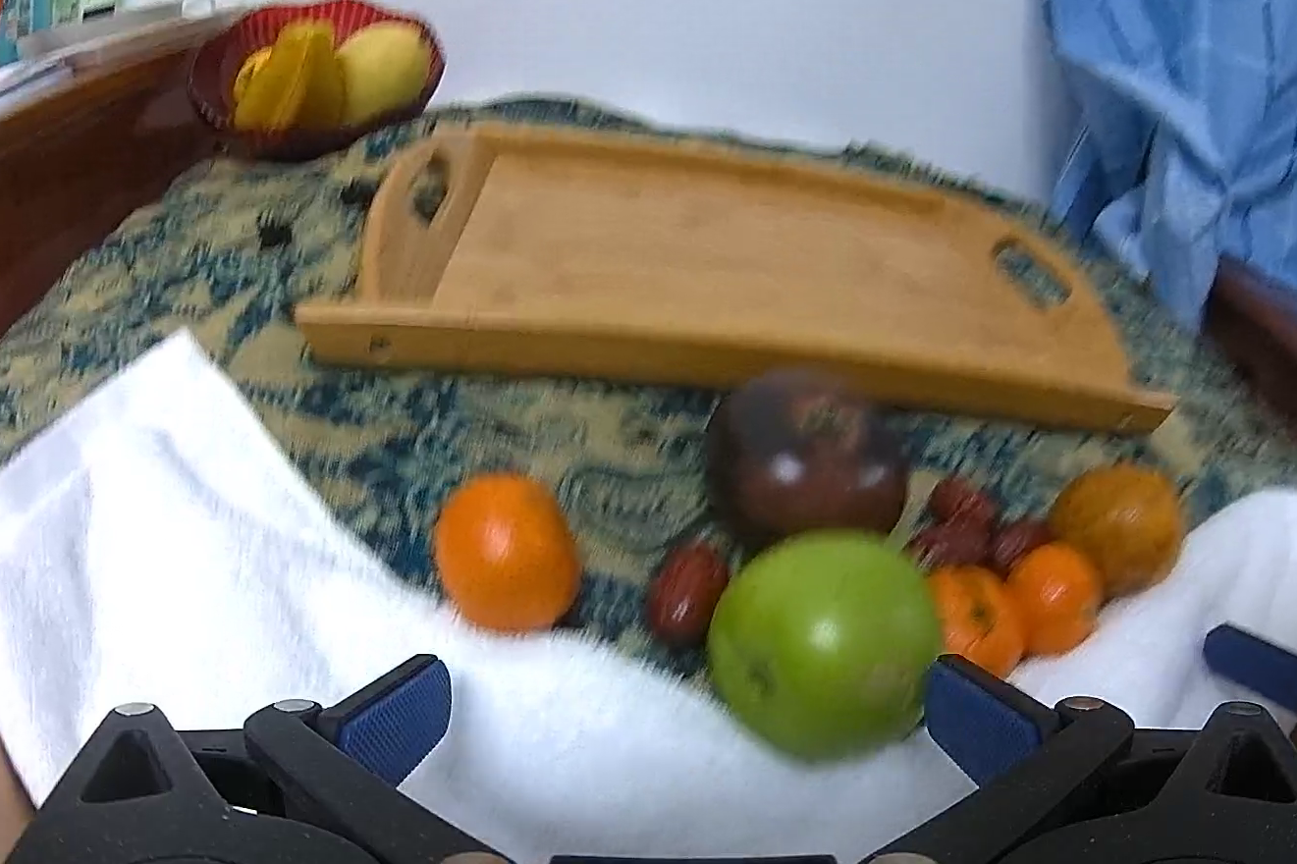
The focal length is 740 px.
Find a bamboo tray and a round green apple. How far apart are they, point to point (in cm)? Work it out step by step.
Bamboo tray: at (513, 249), depth ≈ 32.9 cm
Round green apple: at (824, 640), depth ≈ 16.0 cm
Difference across the image ≈ 18.5 cm
Depth difference = 32.9 - 16.0 = 16.9 cm
Distance = sqrt(difference across the image^2 + depth difference^2) = sqrt(18.5^2 + 16.9^2) = 25.1 cm
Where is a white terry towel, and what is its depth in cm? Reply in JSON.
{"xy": [147, 556], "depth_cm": 16.7}
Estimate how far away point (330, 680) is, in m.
0.163
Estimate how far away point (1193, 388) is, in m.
0.403
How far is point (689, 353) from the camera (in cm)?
26.4
